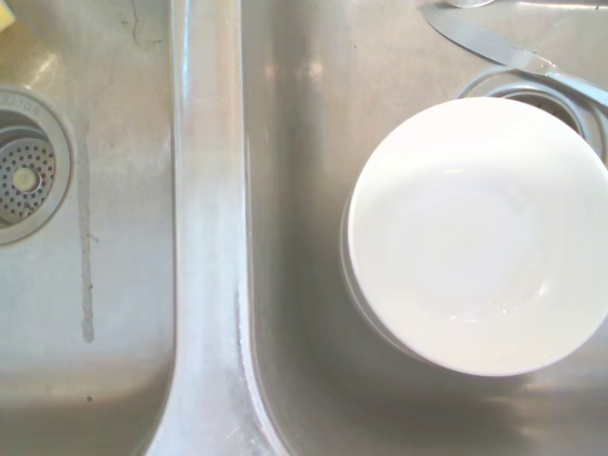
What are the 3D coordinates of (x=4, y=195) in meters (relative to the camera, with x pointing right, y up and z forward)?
(-0.190, 0.022, 0.356)

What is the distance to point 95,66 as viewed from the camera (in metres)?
0.355

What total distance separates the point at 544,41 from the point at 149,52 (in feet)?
0.795

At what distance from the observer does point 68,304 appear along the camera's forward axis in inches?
13.58

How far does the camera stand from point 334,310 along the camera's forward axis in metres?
0.342

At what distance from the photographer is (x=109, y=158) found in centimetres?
35.1

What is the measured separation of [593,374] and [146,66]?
0.322 m

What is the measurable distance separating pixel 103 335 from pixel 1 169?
0.123 meters

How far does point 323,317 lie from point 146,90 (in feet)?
0.580

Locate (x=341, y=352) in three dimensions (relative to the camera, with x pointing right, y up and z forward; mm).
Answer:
(18, -72, 339)

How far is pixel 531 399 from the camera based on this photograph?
327 mm

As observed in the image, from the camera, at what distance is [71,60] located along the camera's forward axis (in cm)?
35.6

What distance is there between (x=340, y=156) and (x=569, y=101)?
5.53 inches

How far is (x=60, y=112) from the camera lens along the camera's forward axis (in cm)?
35.3

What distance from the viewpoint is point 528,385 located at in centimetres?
33.0

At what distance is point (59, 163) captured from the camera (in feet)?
1.156

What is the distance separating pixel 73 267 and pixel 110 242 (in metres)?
0.026

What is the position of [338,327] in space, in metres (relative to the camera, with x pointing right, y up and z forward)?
(0.016, -0.058, 0.341)
